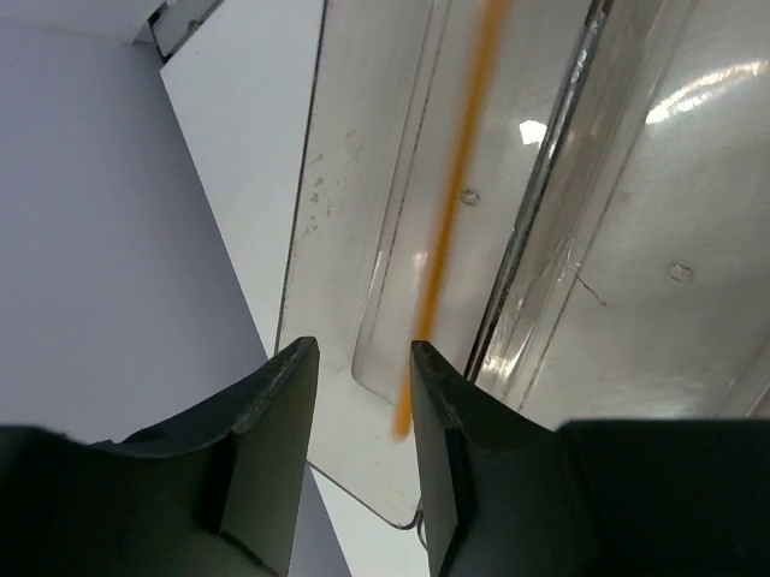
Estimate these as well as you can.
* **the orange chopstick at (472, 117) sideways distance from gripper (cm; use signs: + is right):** +4.0
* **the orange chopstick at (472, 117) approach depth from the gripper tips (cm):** 8.6
